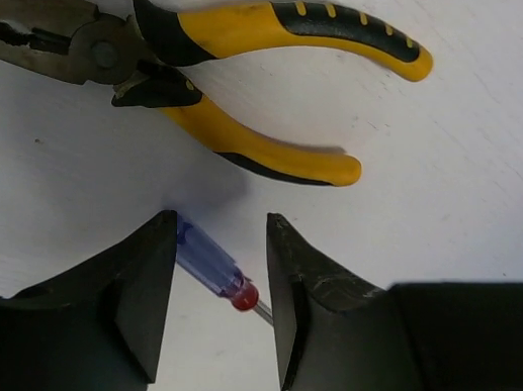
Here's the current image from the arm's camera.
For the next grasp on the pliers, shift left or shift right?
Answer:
left
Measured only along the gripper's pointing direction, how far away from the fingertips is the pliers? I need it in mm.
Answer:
~15 mm
